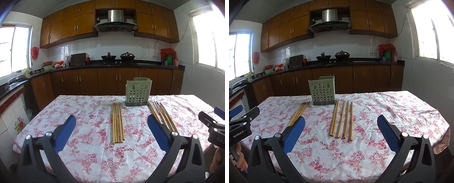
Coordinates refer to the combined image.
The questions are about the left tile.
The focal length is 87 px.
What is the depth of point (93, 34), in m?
1.563
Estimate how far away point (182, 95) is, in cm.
56.2
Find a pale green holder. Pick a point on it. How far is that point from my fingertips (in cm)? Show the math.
Where the fingertips would meet: at (111, 114), depth ~ 13.1 cm
Pale green holder: at (138, 91), depth ~ 43.2 cm
Ahead = object depth - fingertip depth = 43.2 - 13.1 = 30.1 cm
Right of the fingertips ~ 13.7 cm
Down from the fingertips ~ -3.6 cm
Straight-line distance = sqrt(ahead**2 + right**2 + down**2) = sqrt(30.1**2 + 13.7**2 + (-3.6)**2) = 33.3 cm
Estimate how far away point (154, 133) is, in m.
0.089
